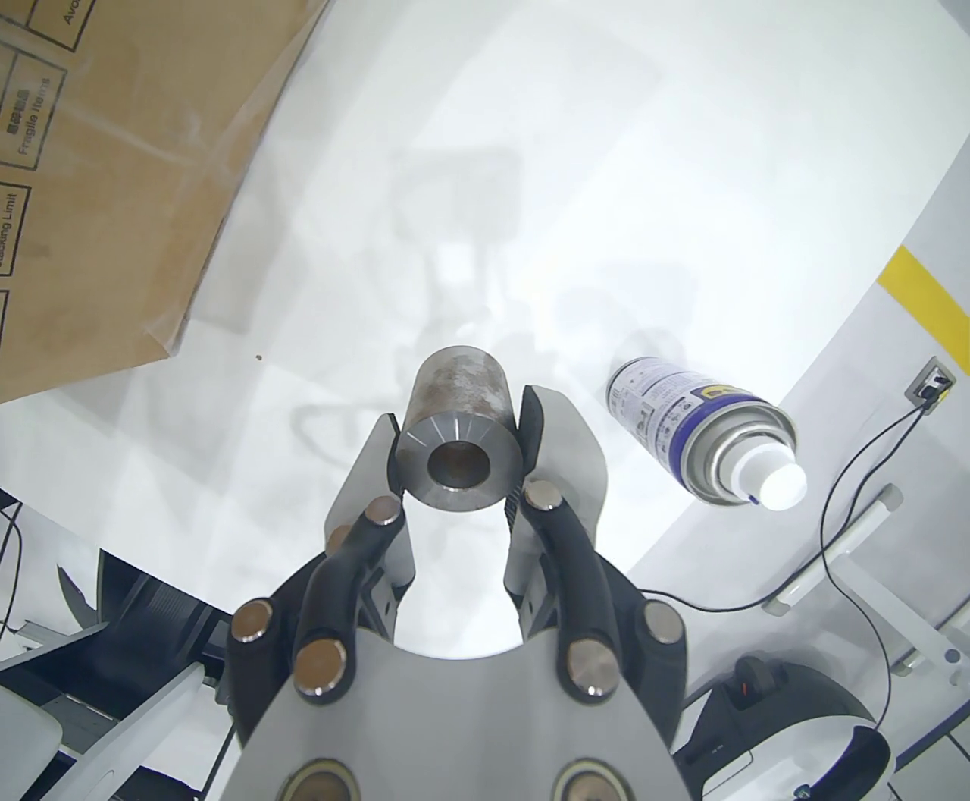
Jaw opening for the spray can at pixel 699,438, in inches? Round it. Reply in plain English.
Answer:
The true width of the spray can at pixel 699,438 is 2 in.
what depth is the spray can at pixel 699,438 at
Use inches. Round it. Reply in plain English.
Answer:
The camera is separated from the spray can at pixel 699,438 by 5 in.
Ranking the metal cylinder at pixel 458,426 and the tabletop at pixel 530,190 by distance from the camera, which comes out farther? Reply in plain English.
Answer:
As for the metal cylinder at pixel 458,426 and the tabletop at pixel 530,190, the farther away is the tabletop.
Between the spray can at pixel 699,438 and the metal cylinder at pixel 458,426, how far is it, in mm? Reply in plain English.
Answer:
The segment joining the metal cylinder at pixel 458,426 and the spray can at pixel 699,438 has a length of 101 mm.
